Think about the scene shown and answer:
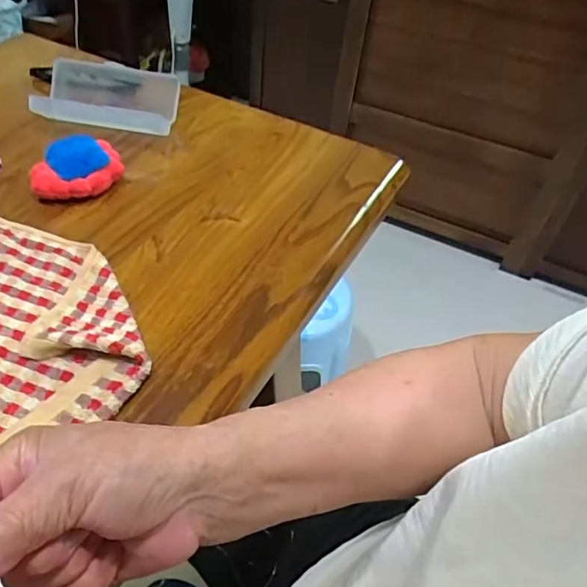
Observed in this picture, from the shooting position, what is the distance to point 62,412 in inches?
13.97

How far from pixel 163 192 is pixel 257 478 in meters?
0.375

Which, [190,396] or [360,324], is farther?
[360,324]

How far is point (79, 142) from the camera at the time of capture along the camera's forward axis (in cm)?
54.6

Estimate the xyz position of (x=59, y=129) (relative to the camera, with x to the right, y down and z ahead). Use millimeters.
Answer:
(-265, -185, 624)

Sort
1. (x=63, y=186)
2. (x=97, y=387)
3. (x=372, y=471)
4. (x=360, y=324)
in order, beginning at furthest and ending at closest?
(x=360, y=324), (x=63, y=186), (x=97, y=387), (x=372, y=471)

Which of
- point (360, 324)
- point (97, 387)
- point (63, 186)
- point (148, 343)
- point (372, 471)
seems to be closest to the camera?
point (372, 471)

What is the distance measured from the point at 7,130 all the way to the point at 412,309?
1.242m

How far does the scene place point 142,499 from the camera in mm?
214

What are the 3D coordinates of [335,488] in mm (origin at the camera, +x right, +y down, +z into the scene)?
(21, 101, 281)

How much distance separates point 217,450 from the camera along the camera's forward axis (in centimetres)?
24.2

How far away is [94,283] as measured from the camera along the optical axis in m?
0.444

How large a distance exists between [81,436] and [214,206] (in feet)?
1.160

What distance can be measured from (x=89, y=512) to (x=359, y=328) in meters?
1.343

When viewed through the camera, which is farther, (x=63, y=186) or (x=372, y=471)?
(x=63, y=186)

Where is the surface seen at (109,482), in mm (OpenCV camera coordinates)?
(-74, 76, 211)

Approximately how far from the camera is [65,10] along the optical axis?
7.346ft

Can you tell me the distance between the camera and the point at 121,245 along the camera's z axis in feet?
1.617

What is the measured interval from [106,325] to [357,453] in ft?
0.734

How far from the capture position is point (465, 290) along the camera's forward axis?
171.7 centimetres

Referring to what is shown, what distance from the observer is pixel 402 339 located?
5.248ft

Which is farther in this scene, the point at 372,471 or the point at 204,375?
the point at 204,375

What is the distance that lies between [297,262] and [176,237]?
11.4 centimetres
